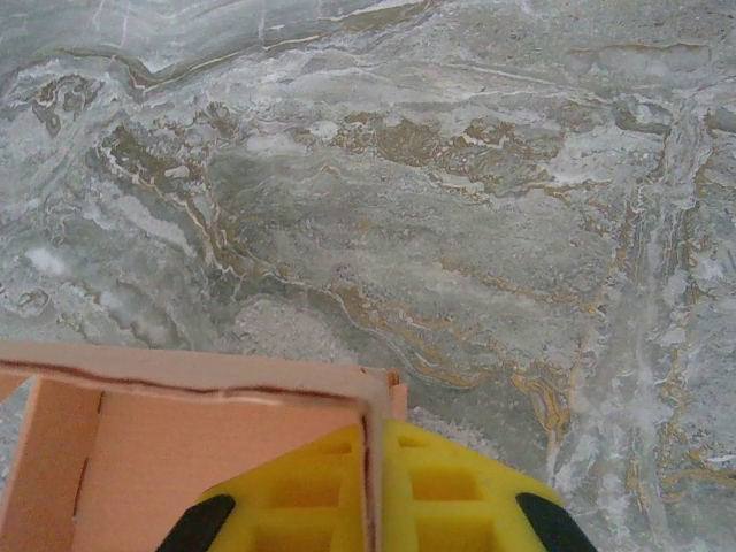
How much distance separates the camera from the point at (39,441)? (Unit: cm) ~18.6 cm.
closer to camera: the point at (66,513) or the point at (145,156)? The point at (66,513).
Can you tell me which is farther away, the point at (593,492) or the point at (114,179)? The point at (114,179).
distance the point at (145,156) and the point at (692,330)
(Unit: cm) ~31.0 cm.
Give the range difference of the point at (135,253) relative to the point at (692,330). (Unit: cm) ~6.8 cm.
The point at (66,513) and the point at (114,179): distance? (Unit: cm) ~18.7 cm.
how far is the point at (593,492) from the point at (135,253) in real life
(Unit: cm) ~26.3 cm.
